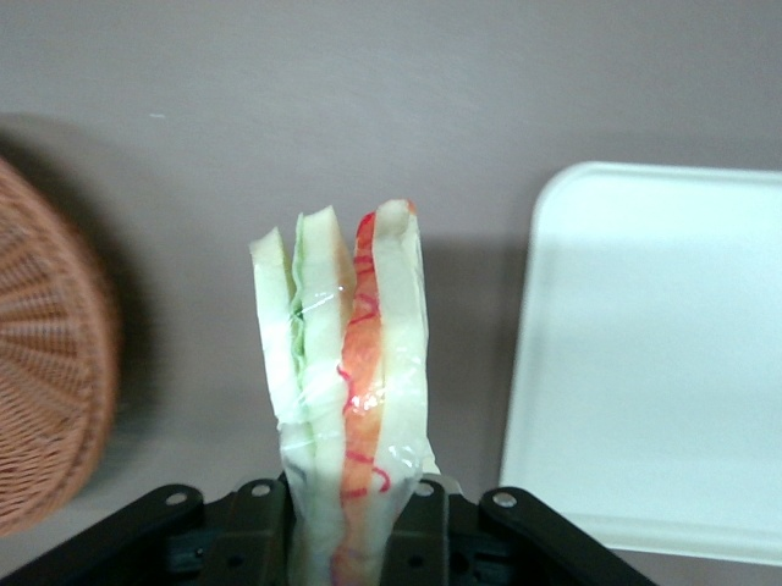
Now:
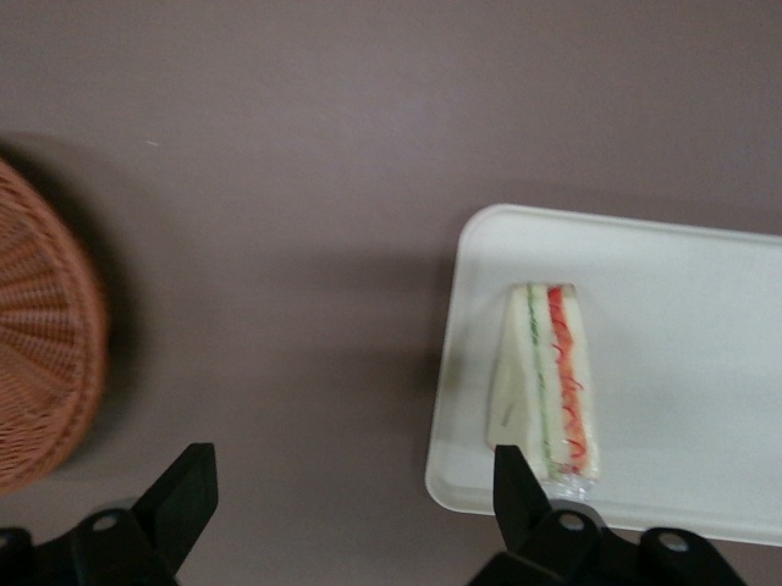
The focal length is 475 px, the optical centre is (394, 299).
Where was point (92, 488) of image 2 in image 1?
hidden
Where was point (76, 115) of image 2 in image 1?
[67, 87]
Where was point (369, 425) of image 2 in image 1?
hidden
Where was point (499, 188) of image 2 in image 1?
[582, 143]
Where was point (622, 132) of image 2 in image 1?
[747, 57]
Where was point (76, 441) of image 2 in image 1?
[89, 471]
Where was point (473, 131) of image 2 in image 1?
[548, 71]
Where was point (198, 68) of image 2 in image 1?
[205, 18]
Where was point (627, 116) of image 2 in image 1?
[755, 34]
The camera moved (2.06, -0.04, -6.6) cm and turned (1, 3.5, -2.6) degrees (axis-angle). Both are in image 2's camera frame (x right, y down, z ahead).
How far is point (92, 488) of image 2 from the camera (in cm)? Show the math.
Match in image 1: hidden, so can't triangulate
Depth by eye ≈ 42.6 cm
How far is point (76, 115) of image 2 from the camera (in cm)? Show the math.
Match in image 1: (67, 87)
Lens distortion: small
With the camera's turn undone = (67, 87) rotated by (-1, -3.5, 2.6) degrees = (36, 72)
Parallax in y = 72 − 115 = -43 px
Pixels from centre = 72 − 299 = -227 px
Depth = (focal length × move down − pixels from centre × move ahead) / parallax = (475 × (-0.04) − (-227) × (-6.6)) / (-43) = (-19 − 1498.2) / (-43) = -1517.2 / (-43) = 35.3 cm
